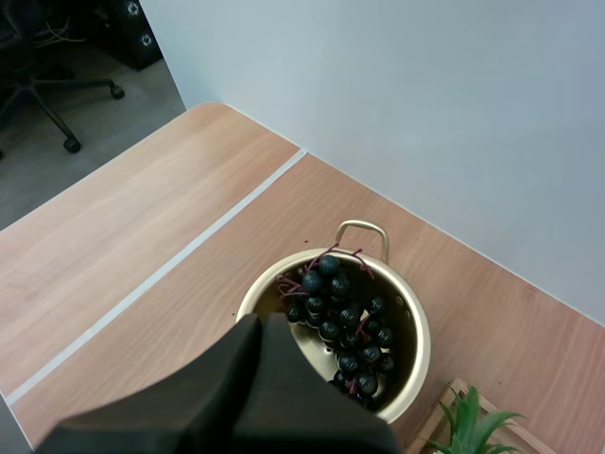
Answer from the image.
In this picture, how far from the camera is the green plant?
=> 27.3 centimeters.
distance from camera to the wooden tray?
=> 30.6 centimeters.
